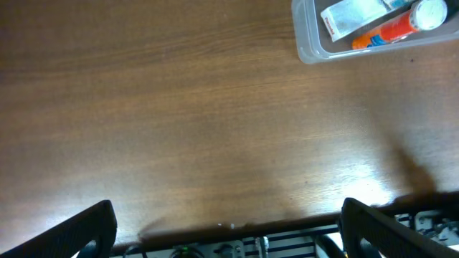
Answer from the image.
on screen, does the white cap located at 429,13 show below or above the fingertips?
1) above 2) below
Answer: 1)
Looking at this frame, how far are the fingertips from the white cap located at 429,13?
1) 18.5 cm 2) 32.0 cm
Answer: 2)
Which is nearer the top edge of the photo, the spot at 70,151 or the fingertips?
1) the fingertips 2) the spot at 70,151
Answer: 2)
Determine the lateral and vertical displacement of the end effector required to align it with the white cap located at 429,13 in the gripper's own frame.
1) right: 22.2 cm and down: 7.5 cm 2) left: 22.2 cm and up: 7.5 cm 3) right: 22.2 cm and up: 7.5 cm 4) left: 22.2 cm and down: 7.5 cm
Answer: 3)
